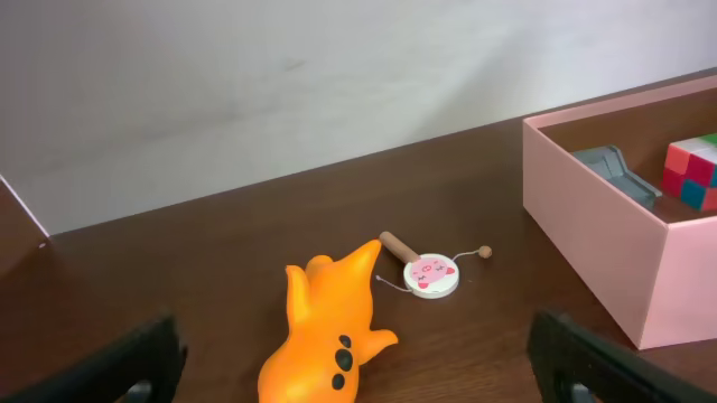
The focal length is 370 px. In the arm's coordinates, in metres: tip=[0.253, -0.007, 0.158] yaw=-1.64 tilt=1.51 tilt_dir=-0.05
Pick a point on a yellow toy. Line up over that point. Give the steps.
Yellow toy: pixel (309, 371)
Going straight down, the gripper lands: below the picture
Gap right in the picture ≈ -0.055 m
Gap up in the picture ≈ 0.071 m
Picture right, in the arm's axes = (cos(yaw), sin(yaw)) = (cos(-1.64), sin(-1.64)) = (-0.069, -0.998)
Picture up, in the arm's axes = (-sin(yaw), cos(yaw)) = (0.998, -0.069)
Move = gap right × picture right + gap up × picture up = -0.055 × (-0.069, -0.998) + 0.071 × (0.998, -0.069) = (0.075, 0.050) m
Target = tip + move = (0.253, -0.007) + (0.075, 0.050) = (0.328, 0.043) m
Distance to move = √(0.075² + 0.050²) = 0.090 m
Lined up already (within 0.02 m)? 0.090 ≥ 0.02, so no
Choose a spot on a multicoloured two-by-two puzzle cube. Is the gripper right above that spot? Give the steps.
Multicoloured two-by-two puzzle cube: pixel (690, 163)
Going straight down, the gripper lands: below the picture
Gap right in the picture ≈ 0.284 m
Gap up in the picture ≈ 0.242 m
Picture right, in the arm's axes = (cos(yaw), sin(yaw)) = (cos(-1.64), sin(-1.64)) = (-0.069, -0.998)
Picture up, in the arm's axes = (-sin(yaw), cos(yaw)) = (0.998, -0.069)
Move = gap right × picture right + gap up × picture up = 0.284 × (-0.069, -0.998) + 0.242 × (0.998, -0.069) = (0.222, -0.300) m
Target = tip + move = (0.253, -0.007) + (0.222, -0.300) = (0.475, -0.307) m
Distance to move = √(0.222² + (-0.300)²) = 0.373 m
Lined up (within 0.02 m)? 0.373 ≥ 0.02, so no
